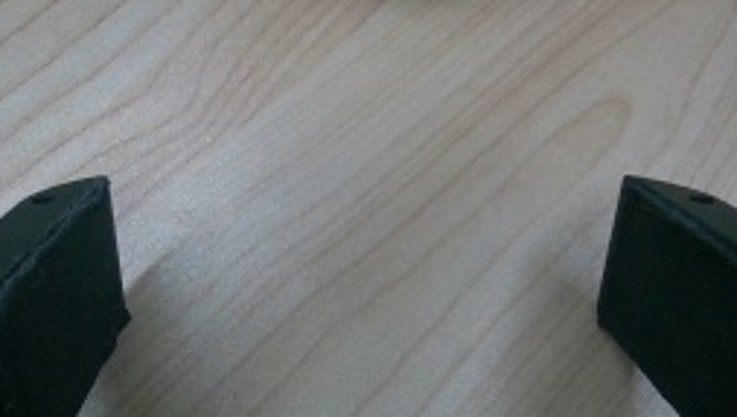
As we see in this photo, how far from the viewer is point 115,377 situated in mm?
100

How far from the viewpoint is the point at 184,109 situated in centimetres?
12.3

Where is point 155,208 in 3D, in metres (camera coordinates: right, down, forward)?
(-0.039, 0.000, 0.114)

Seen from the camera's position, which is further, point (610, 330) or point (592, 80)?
point (592, 80)

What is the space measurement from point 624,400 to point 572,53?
0.072 metres

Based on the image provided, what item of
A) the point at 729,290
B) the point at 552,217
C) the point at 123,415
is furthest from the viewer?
the point at 552,217

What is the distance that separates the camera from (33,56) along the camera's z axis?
0.411ft

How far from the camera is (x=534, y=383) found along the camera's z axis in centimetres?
10.6

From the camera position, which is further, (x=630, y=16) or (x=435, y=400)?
(x=630, y=16)

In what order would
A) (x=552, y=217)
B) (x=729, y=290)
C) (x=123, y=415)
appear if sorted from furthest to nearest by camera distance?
1. (x=552, y=217)
2. (x=123, y=415)
3. (x=729, y=290)

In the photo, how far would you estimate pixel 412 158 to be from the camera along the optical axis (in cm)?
12.3

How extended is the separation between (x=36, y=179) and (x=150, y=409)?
0.161 feet

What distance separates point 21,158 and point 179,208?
0.032 meters

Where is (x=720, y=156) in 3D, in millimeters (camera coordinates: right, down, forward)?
(69, -10, 130)

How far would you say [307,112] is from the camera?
4.94 inches

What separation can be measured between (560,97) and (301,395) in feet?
0.259

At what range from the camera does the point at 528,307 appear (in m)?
0.112

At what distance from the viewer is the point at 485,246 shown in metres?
0.116

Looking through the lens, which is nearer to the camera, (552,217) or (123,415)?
(123,415)

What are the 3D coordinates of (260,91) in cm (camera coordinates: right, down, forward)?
(-2.2, -2.3, 12.7)

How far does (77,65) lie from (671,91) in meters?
0.122

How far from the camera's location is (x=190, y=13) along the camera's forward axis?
0.438 feet

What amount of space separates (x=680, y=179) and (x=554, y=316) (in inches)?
1.57
